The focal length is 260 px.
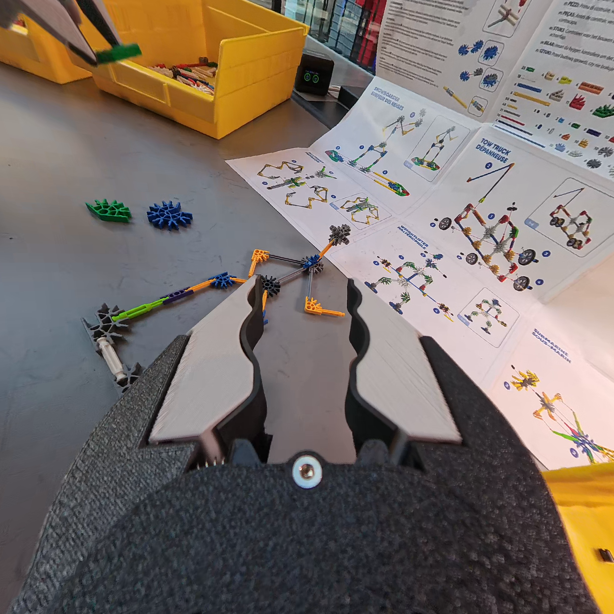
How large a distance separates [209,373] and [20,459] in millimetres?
134

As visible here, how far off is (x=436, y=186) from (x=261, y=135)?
26.6cm

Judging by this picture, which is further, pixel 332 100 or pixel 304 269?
pixel 332 100

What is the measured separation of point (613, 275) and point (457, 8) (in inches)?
12.67

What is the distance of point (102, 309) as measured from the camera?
17.6cm

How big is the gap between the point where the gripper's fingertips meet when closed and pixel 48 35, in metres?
0.455

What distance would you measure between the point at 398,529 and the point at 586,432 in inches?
11.03

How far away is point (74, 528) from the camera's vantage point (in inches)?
1.85

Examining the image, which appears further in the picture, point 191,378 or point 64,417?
point 64,417

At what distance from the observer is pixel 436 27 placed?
0.297 metres

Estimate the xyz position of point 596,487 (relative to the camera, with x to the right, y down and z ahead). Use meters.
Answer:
(0.137, 0.085, 0.121)

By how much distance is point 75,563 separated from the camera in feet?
0.142

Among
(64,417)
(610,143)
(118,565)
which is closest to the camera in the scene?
(118,565)

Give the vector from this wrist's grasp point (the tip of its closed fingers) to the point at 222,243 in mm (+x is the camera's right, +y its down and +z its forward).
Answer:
(-80, -46, 91)

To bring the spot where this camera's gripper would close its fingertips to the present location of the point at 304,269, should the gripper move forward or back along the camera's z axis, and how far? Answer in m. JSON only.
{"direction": "forward", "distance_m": 0.090}

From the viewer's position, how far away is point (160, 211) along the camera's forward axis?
24.2 centimetres

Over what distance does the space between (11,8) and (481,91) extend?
0.413m

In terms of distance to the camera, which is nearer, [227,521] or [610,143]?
[227,521]

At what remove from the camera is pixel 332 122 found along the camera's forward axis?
48.4 centimetres

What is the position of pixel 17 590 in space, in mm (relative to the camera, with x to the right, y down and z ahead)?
(-118, 115, 105)

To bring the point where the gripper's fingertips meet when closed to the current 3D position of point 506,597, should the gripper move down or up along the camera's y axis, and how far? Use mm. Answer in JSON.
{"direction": "down", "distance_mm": 57}

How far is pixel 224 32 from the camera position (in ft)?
1.550

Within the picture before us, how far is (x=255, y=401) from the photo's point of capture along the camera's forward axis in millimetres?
71

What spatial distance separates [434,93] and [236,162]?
0.268 metres

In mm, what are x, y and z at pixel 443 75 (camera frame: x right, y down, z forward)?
(165, -280, 312)

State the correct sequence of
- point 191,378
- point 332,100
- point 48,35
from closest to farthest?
point 191,378 < point 48,35 < point 332,100

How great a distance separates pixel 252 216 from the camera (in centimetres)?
27.7
